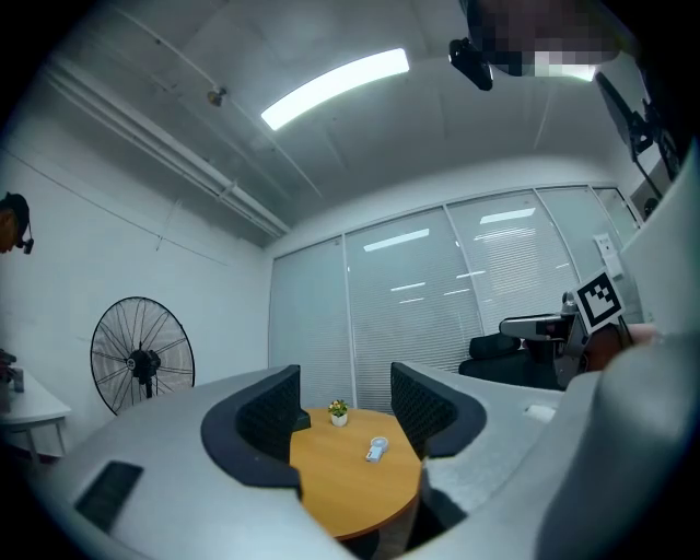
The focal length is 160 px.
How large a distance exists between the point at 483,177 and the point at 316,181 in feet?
7.541

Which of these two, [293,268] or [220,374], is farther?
[293,268]

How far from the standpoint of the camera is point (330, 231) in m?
1.930

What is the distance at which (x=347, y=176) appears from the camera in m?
2.145

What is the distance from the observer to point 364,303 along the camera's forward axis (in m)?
1.513

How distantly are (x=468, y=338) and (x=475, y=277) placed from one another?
1.642ft

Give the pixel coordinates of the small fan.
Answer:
(376, 448)

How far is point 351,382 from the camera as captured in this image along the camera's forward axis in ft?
4.368

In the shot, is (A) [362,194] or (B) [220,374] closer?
(B) [220,374]

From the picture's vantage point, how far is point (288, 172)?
2.204 metres

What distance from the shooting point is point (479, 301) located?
111.4 cm

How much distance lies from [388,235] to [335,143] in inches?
62.84

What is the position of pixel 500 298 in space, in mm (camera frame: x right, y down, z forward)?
(1203, 138, 1048)

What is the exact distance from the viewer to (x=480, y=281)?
1.148 meters

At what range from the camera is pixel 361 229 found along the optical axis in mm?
1772

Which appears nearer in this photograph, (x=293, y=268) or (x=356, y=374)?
(x=356, y=374)

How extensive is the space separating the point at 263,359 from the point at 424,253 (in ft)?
7.032

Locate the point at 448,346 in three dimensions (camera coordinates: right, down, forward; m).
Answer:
(0.770, 0.508, 1.122)
